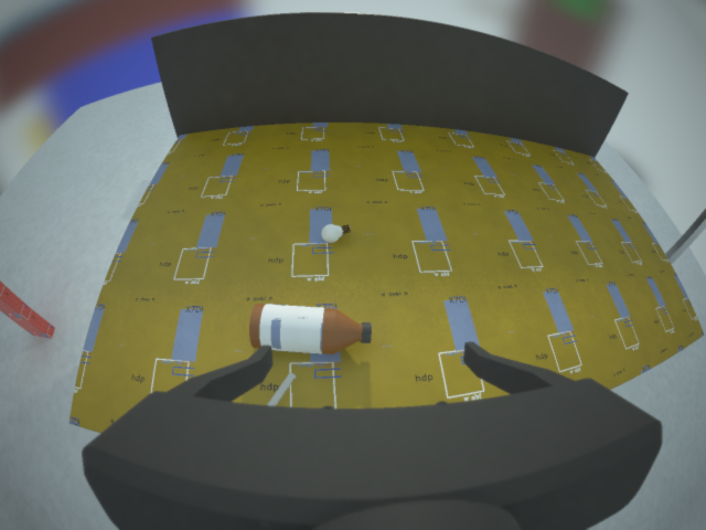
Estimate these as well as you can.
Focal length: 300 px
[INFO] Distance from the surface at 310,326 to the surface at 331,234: 20.1 cm
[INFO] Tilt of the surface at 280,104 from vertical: 0°
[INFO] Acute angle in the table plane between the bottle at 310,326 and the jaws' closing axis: 2°
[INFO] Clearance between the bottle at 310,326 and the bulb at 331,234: 15.1 cm
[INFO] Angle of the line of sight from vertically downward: 36°
